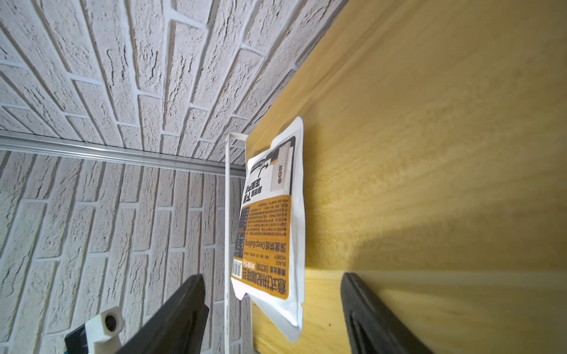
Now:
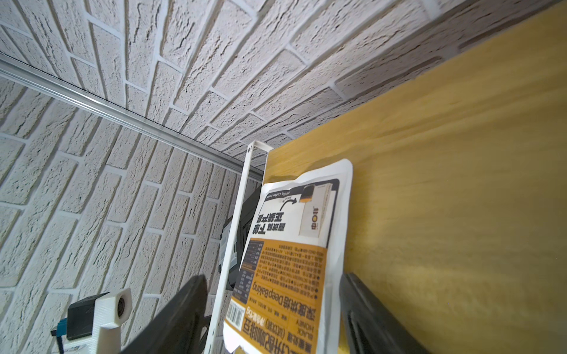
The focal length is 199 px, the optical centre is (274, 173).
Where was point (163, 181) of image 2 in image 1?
[173, 203]
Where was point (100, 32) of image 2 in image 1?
[83, 86]
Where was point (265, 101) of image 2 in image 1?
[241, 101]
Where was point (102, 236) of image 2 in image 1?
[132, 266]
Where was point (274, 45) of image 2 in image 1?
[230, 48]
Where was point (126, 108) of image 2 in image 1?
[124, 147]
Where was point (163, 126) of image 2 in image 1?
[161, 153]
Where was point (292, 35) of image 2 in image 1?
[242, 34]
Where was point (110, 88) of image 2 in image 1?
[105, 133]
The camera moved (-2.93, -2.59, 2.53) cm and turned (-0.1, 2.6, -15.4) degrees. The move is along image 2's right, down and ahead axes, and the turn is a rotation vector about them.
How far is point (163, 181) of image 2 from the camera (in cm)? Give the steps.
Match in image 1: (173, 203)
Lens distortion: small
Without the rotation = (173, 203) rotated by (0.1, -2.6, 15.4) degrees = (157, 174)
Parallax in y = 174 - 181 = -7 px, too small to triangulate
Depth ~ 60.5 cm
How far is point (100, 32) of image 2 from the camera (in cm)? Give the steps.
Match in image 1: (83, 86)
Lens distortion: small, but non-square pixels can throw off triangulation
Depth ~ 31.3 cm
